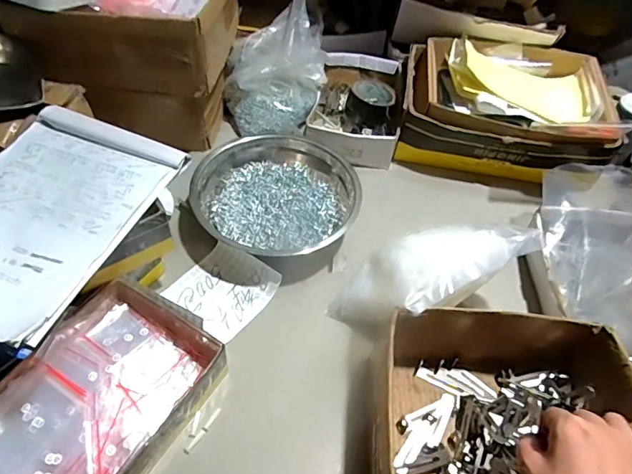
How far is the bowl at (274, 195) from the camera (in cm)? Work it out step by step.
Edge pixels: (187, 196), (361, 195)
True size ≈ 26.4 cm
Apparent size = √((361 − 187)² + (196 − 195)²) = 174 px
Focal length ≈ 470 px
Distance = focal length × true size ÷ apparent size = 470 × 26.4 ÷ 174 = 71.3 cm
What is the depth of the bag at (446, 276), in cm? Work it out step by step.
Edge pixels: (332, 302), (540, 247)
True size ≈ 27.9 cm
Apparent size = √((540 − 332)² + (302 − 247)²) = 215 px
Distance = focal length × true size ÷ apparent size = 470 × 27.9 ÷ 215 = 61.0 cm
